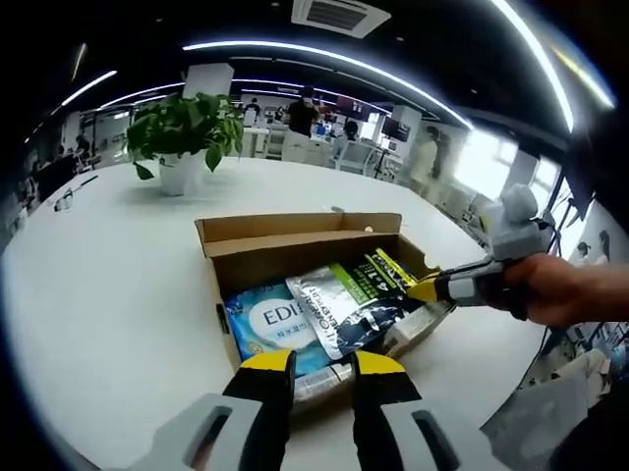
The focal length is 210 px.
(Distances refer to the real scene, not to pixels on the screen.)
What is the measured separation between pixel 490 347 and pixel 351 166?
2679 millimetres

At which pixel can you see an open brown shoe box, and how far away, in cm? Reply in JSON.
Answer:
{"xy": [291, 229], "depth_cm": 39.1}

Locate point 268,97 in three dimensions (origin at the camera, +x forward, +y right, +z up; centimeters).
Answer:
(446.9, -156.9, 447.0)

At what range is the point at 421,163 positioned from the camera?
288.7 centimetres

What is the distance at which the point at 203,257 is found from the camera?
11.96 inches

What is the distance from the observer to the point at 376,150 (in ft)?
8.176

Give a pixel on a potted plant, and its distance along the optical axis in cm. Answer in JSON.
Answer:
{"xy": [182, 132], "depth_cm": 32.4}

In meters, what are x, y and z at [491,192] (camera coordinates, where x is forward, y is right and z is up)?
(3.028, 3.395, 1.259)

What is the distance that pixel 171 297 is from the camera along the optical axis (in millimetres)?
224

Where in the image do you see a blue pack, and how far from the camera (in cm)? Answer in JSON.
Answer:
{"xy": [267, 322], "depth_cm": 21.0}

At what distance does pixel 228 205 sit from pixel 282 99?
5992 mm

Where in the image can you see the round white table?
(98,285)

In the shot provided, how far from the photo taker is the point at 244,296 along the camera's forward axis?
0.742ft

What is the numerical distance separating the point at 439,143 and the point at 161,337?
579.8 cm

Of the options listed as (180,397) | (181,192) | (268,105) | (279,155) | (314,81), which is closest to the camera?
(180,397)

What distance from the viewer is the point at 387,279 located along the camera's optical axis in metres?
0.275

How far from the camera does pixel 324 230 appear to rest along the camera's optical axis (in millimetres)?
433

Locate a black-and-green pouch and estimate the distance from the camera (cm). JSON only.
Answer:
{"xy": [381, 274], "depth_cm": 28.1}

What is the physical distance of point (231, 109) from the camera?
43.1 centimetres

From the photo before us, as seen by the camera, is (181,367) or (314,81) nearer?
(181,367)

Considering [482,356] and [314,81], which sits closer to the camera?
[482,356]

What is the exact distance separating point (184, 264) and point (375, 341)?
30.2 cm
